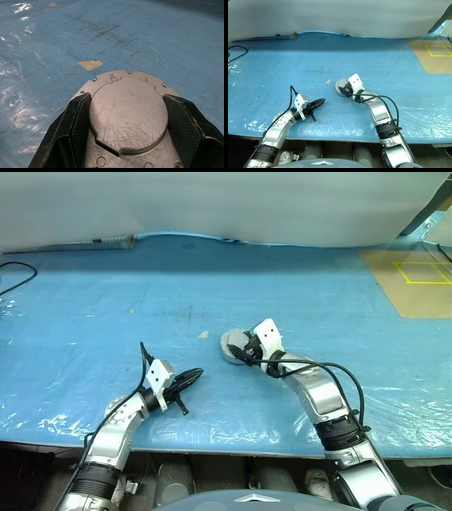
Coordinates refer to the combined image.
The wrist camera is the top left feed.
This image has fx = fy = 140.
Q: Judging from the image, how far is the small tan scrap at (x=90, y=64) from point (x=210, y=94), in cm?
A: 15.2 centimetres
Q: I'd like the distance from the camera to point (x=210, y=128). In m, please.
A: 0.063 metres
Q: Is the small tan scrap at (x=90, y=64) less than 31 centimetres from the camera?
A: yes
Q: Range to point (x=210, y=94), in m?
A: 0.157 metres
